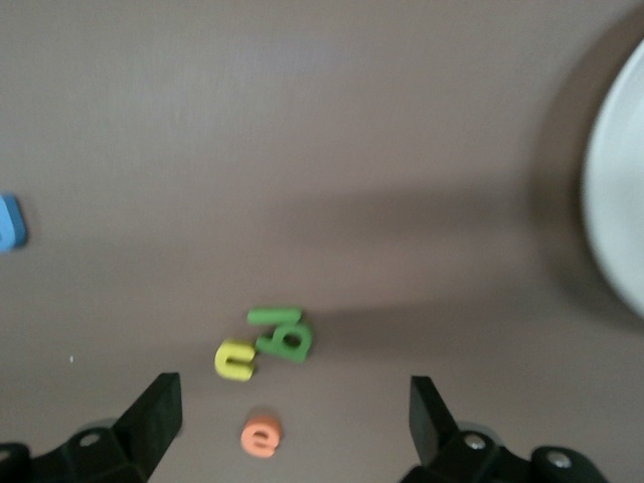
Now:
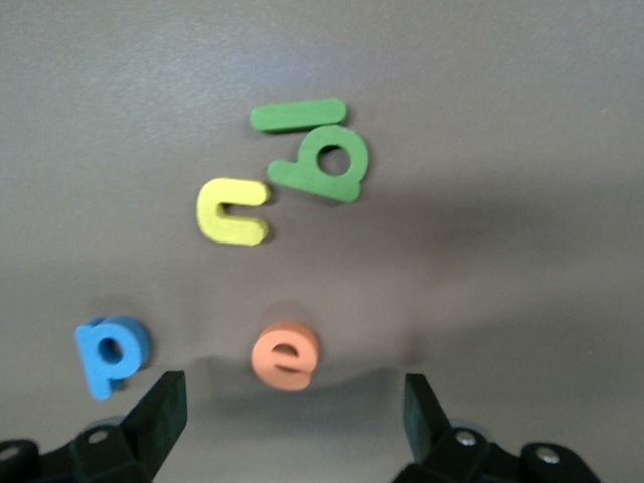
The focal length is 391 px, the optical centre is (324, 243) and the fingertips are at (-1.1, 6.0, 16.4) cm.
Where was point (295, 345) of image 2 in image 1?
[266, 432]
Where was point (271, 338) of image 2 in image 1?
[252, 428]
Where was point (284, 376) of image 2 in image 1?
[259, 449]
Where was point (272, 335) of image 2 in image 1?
[253, 427]
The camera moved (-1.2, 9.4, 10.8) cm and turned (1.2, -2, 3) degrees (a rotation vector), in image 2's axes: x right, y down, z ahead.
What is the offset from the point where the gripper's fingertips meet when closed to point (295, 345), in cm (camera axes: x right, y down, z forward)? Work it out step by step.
Match in image 1: (266, 432)
Lens distortion: small
Without the rotation = (266, 432) rotated by (-1.2, 2, -3) degrees = (290, 444)
Shift in y = 444 - 345 = 99 px
Pixels from centre = 444 - 243 = 201 px
Depth = (focal length × move down - pixels from centre × move ahead) / shift = (391 × 9.4 - 201 × 10.8) / 99 = (3675.4 - 2170.8) / 99 = 1504.6 / 99 = 15.2 cm
Right of the camera = (x - centre x) × depth / focal length = (295 - 324) × 15.2 / 391 = -1.1 cm
Down from the camera = (y - centre y) × depth / focal length = (345 - 243) × 15.2 / 391 = 4.0 cm
Offset = (right, down, depth) - fingertips = (-1.1, 4.0, 15.2) - (-1.1, 6.0, 16.4) = (0.0, -2.0, -1.2) cm
Would the fingertips close on that exact spot? no
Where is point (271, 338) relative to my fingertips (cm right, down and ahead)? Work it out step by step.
Match in image 1: (252, 428)
Lens distortion: small
Without the rotation = (252, 428) rotated by (-1.2, 2, -3) degrees = (275, 440)
Shift in y = 440 - 338 = 102 px
Pixels from centre = 440 - 243 = 197 px
Depth = (focal length × move down - pixels from centre × move ahead) / shift = (391 × 9.4 - 197 × 10.8) / 102 = (3675.4 - 2127.6) / 102 = 1547.8 / 102 = 15.2 cm
Right of the camera = (x - centre x) × depth / focal length = (271 - 324) × 15.2 / 391 = -2.1 cm
Down from the camera = (y - centre y) × depth / focal length = (338 - 243) × 15.2 / 391 = 3.7 cm
Offset = (right, down, depth) - fingertips = (-2.1, 3.7, 15.2) - (-1.1, 6.0, 16.4) = (-1.0, -2.3, -1.2) cm
Would the fingertips close on that exact spot? no
